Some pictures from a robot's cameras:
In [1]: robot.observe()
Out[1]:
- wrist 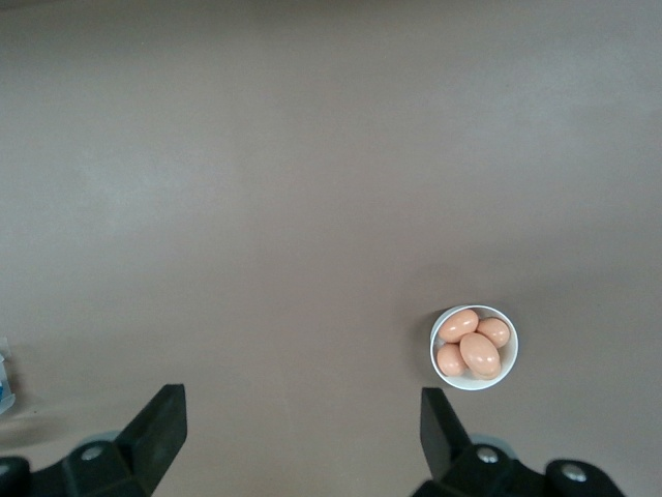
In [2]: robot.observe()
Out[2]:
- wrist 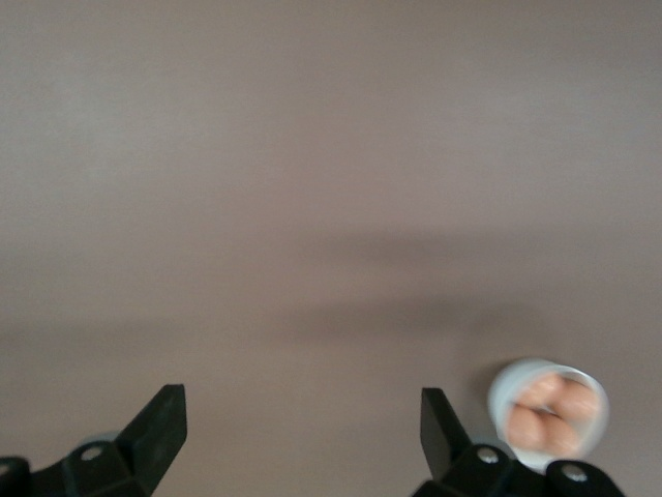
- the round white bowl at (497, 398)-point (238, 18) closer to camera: point (238, 18)
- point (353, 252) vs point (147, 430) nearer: point (147, 430)
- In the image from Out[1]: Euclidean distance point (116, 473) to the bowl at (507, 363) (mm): 536
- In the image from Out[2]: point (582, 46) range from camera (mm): 401
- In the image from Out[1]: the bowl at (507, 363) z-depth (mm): 538
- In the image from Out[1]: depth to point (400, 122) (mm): 540
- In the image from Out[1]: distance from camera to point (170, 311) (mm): 568
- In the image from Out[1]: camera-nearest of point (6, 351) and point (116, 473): point (116, 473)
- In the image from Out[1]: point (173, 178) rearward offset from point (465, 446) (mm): 433
